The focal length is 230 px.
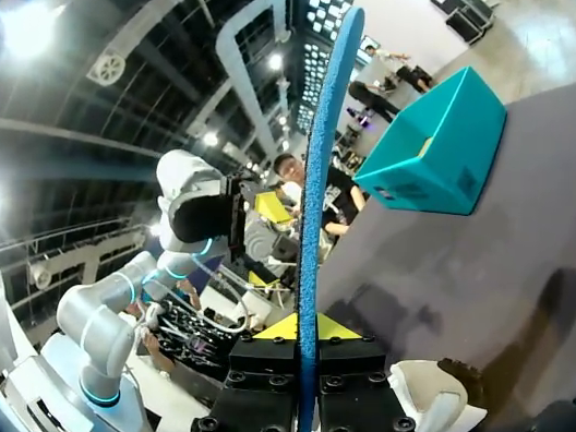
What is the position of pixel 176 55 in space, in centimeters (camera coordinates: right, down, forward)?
(-276.8, -387.4, 403.1)

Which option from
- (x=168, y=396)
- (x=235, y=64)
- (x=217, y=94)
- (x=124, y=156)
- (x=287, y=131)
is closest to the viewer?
(x=168, y=396)

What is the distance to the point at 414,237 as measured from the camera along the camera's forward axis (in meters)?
0.440

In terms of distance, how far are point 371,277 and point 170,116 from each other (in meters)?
6.464

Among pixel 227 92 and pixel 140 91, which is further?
pixel 227 92

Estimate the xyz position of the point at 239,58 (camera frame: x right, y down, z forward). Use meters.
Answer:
(-1.476, -4.490, 5.332)

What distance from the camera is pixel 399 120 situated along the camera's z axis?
0.637m

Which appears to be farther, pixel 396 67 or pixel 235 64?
pixel 235 64

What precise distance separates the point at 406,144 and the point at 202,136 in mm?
6942

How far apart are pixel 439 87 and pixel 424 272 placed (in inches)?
17.55

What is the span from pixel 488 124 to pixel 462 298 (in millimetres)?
339

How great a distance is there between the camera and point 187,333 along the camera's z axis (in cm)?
141.9

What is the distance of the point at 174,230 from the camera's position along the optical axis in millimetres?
282

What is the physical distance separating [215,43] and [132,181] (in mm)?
4287

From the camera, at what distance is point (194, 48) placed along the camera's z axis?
4272mm

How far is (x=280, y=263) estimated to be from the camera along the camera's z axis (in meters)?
2.838

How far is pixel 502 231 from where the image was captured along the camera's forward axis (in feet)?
0.714

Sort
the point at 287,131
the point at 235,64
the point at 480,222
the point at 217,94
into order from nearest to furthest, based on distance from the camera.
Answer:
the point at 480,222 < the point at 235,64 < the point at 217,94 < the point at 287,131

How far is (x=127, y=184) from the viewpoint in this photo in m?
5.202

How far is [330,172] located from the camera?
175.0cm

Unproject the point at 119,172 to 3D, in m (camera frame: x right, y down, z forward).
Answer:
(-4.483, -1.200, 4.815)

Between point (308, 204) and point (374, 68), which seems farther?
point (374, 68)

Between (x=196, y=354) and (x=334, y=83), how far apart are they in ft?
5.841
